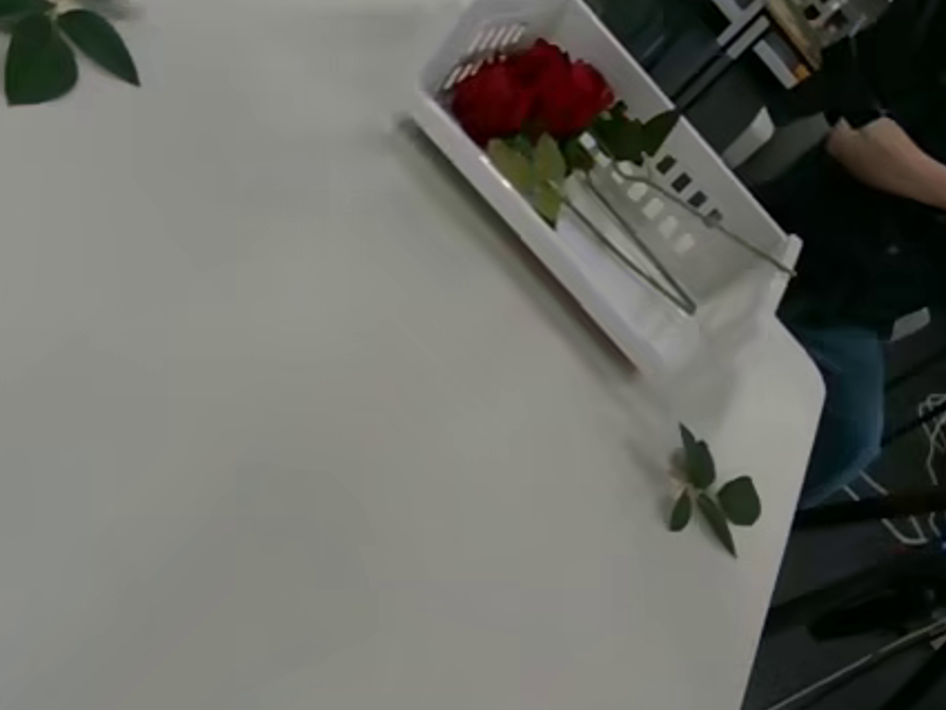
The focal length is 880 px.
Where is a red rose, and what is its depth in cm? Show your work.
Location: (486, 103)
Opposite edges: (470, 74), (515, 132)
Size in pixels = sqrt((515 - 470)^2 + (132 - 74)^2) = 73 px
Real size ≈ 6.4 cm
Depth = focal length * real size / size in pixels = 880 * 6.4 / 73 = 77.2 cm
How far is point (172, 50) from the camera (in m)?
0.60
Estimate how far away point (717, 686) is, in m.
0.62
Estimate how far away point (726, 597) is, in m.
0.69
